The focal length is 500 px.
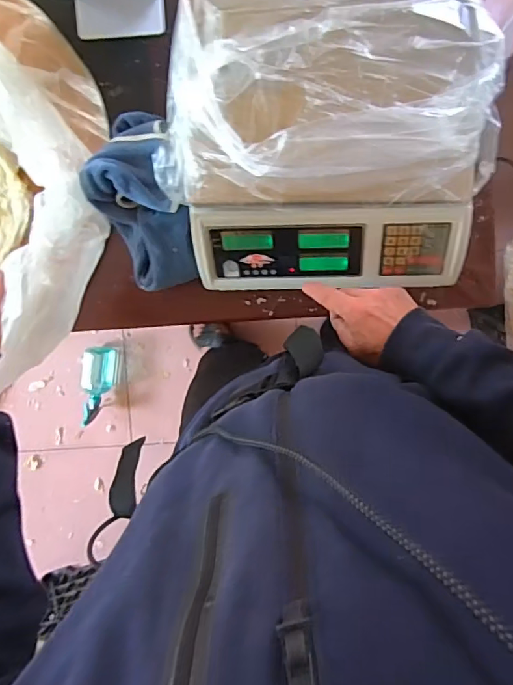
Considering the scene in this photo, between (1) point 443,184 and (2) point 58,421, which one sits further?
(2) point 58,421

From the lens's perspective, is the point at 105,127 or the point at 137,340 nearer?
the point at 105,127

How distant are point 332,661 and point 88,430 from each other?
4.803ft

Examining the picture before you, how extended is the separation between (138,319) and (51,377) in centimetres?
94.2

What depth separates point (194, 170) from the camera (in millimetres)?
492

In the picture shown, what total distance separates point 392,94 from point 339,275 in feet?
0.700

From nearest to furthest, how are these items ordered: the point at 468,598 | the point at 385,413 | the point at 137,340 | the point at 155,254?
the point at 468,598, the point at 385,413, the point at 155,254, the point at 137,340

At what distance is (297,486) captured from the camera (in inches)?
10.96

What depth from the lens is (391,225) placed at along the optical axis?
0.530 m

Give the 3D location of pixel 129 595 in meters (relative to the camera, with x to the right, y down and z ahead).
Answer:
(-0.054, 0.109, 0.243)

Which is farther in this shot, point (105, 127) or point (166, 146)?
point (105, 127)

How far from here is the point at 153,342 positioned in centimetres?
147.6

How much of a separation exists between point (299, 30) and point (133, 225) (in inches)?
11.74

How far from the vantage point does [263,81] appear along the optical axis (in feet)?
1.565

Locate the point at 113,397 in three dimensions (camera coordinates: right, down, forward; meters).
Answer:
(-0.409, 0.149, 1.527)

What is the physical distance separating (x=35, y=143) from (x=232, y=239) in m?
0.236

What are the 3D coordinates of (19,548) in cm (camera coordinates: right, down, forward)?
(-18.7, 16.0, 44.5)

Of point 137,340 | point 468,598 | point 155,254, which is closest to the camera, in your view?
point 468,598

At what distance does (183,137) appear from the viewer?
498 millimetres

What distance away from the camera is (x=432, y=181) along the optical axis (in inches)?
19.19

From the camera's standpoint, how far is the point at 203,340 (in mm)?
1412

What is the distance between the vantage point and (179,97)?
1.580 feet

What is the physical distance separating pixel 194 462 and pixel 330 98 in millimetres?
373
